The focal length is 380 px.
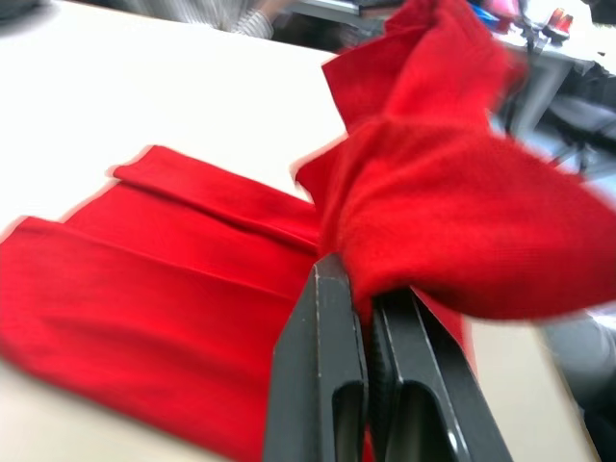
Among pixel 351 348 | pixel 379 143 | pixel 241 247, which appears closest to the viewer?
pixel 351 348

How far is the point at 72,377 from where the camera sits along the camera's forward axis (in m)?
0.167

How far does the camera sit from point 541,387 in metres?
0.212

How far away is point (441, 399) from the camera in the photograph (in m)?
0.057

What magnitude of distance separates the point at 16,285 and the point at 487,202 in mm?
231

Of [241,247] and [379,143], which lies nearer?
[379,143]

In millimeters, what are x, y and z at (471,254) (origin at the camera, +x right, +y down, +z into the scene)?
(28, 4, 65)

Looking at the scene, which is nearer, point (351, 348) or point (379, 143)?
point (351, 348)

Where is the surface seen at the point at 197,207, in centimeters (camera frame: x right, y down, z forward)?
(-8.0, -1.7, 27.5)

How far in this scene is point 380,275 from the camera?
69 mm

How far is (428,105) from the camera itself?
13.1 centimetres

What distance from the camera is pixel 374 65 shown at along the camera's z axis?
6.37 inches

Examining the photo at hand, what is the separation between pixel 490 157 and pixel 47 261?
0.233 meters

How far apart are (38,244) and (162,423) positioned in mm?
135

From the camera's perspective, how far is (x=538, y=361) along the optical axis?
227 millimetres

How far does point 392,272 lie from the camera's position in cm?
6.8

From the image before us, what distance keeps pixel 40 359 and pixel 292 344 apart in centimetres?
16.6

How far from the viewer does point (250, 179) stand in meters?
0.309

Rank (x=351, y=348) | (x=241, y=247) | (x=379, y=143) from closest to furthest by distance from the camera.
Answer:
(x=351, y=348) < (x=379, y=143) < (x=241, y=247)

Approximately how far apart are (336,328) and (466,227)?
0.097 ft

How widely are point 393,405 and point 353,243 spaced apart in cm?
3.2

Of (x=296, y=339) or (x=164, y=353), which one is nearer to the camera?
(x=296, y=339)

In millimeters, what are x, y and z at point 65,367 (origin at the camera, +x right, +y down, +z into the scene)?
(-110, 62, 170)
